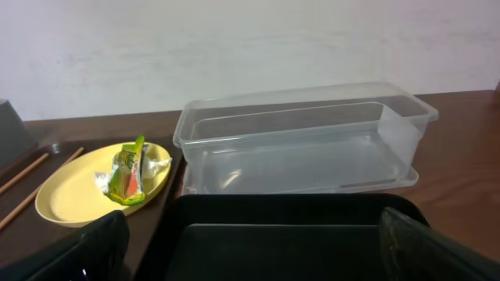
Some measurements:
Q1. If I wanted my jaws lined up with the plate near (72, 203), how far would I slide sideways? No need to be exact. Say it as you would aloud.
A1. left twenty-five centimetres

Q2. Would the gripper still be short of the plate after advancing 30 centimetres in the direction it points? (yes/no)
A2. no

